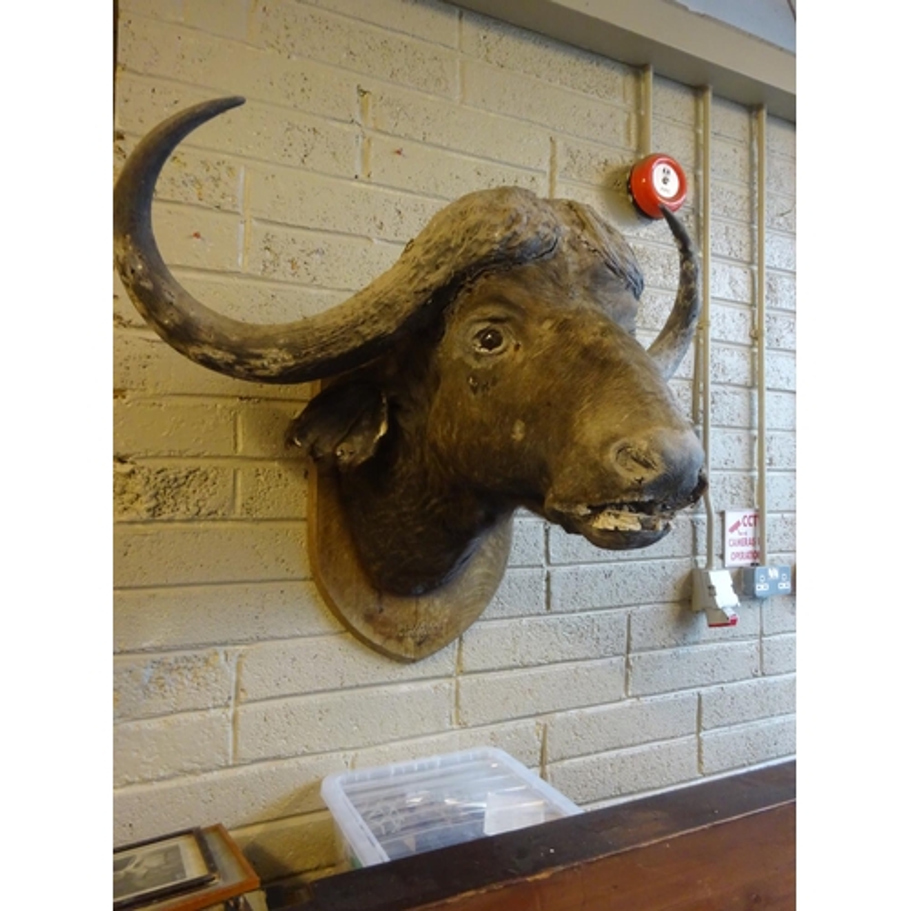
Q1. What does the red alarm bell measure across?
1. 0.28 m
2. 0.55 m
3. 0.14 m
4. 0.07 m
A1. 3

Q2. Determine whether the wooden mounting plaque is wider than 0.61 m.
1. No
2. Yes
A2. 1

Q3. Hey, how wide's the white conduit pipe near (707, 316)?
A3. 0.02 m

